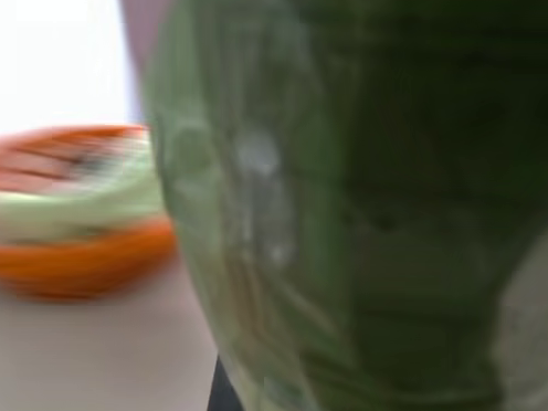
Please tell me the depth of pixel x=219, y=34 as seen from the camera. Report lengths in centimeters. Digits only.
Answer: 9.1
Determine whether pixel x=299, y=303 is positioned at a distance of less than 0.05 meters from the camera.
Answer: no
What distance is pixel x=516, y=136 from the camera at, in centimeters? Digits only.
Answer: 9.6
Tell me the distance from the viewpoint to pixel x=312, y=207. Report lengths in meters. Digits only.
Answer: 0.083
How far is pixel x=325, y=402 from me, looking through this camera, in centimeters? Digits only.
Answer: 10.7
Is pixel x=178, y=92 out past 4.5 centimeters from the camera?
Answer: yes
